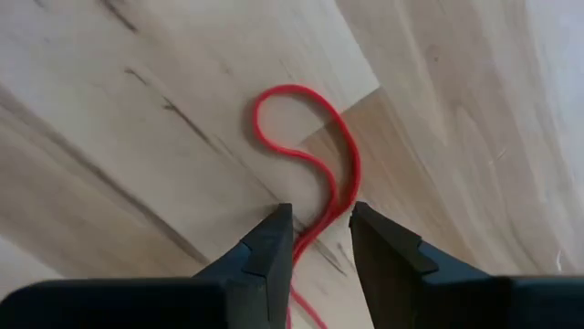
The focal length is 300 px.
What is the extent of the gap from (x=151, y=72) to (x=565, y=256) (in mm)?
191

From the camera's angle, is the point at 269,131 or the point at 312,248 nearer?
the point at 269,131

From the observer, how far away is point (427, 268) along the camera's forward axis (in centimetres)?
6.1

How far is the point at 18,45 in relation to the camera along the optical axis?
0.259 feet

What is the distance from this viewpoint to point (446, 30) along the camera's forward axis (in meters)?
0.09

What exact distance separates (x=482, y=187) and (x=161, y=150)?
0.396 ft

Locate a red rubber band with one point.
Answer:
(339,164)

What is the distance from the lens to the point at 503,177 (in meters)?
0.12

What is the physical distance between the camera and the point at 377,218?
0.09 m

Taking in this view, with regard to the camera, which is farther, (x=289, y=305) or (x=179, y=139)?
(x=289, y=305)

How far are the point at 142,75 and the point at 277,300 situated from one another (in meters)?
0.07

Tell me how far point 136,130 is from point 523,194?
0.15 m

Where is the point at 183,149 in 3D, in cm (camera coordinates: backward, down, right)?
(-9.6, -0.5, -3.7)

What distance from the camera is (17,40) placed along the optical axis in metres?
0.08

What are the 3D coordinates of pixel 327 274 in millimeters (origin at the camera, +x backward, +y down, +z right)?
(-124, 46, 12)

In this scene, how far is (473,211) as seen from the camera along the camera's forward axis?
121 mm

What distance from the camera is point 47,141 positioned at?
0.293 ft
